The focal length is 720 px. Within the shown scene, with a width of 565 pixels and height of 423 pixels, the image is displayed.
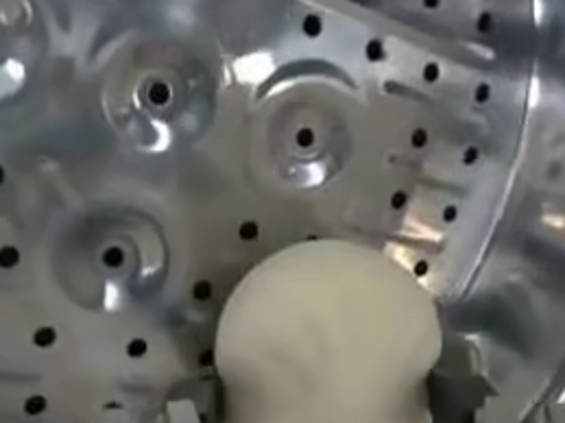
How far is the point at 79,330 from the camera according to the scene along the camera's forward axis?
0.222 meters

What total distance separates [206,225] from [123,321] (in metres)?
0.040

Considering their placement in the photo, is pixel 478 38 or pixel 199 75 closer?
pixel 199 75

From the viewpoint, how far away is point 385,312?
22.5 centimetres

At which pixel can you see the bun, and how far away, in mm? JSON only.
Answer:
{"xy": [319, 349], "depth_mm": 221}

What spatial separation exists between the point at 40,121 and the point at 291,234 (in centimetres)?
8.7

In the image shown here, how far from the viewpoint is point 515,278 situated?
26.0cm

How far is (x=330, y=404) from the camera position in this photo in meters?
0.220

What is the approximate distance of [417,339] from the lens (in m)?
0.227

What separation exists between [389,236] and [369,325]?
0.138ft

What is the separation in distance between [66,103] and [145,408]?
109mm

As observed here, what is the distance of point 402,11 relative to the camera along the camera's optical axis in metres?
0.236

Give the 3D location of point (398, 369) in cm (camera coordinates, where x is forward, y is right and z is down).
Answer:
(22.4, 3.6, 5.0)

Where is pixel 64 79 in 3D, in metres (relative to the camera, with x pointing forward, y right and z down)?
(0.200, -0.060, -0.036)

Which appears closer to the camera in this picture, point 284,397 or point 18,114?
point 18,114

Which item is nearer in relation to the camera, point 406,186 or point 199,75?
point 199,75

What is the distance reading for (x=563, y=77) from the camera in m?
0.246

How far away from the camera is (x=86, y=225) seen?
21.4 cm
